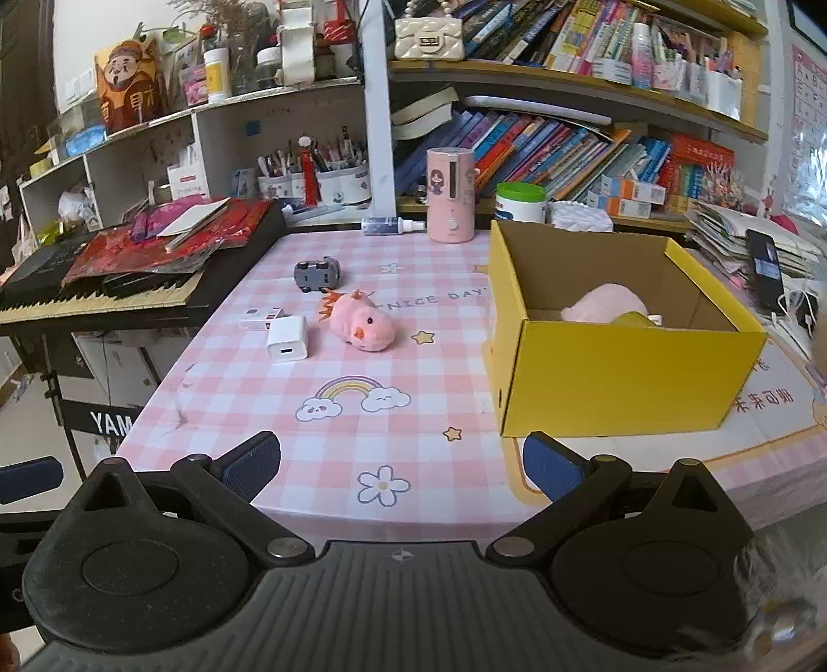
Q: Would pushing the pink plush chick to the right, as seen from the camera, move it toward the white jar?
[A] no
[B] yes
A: B
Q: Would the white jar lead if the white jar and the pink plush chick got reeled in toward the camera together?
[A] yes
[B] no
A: B
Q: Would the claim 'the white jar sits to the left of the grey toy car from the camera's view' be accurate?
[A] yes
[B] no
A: B
